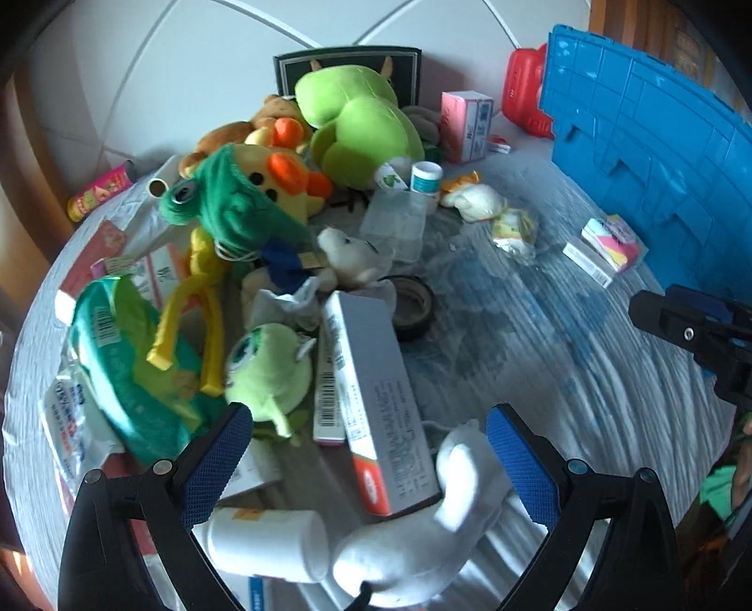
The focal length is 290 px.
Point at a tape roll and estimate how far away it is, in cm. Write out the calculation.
Pixel: (413, 315)
Edge pixels: (395, 309), (433, 301)
Size in pixels = √((433 − 395)² + (309 − 301)²) = 39 px
True size ≈ 3.1 cm
Depth = focal length × true size / size in pixels = 290 × 3.1 / 39 = 23.1 cm
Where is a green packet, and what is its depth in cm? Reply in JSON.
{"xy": [158, 410], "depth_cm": 13.4}
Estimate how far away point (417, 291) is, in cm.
23.4
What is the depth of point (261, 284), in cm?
19.4
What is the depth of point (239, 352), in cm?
16.7
